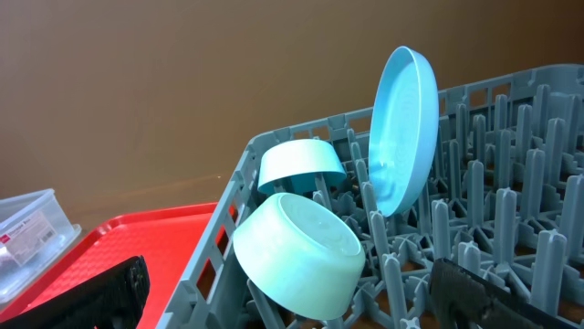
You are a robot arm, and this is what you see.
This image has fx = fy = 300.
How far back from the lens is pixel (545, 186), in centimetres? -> 31.3 cm
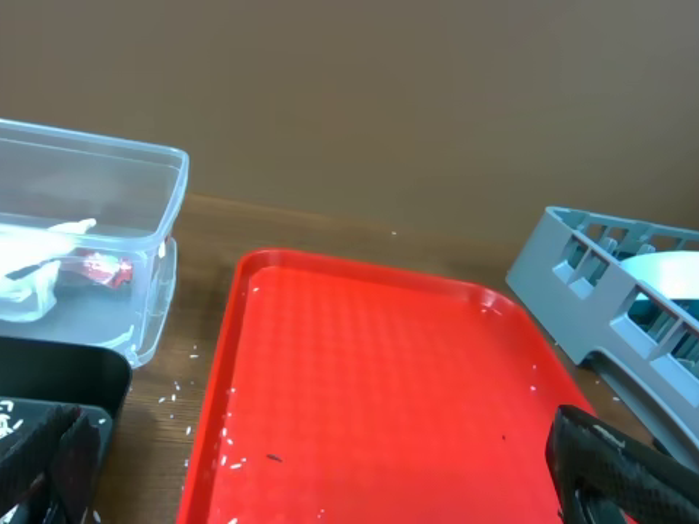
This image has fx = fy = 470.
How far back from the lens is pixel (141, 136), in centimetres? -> 54.9 cm
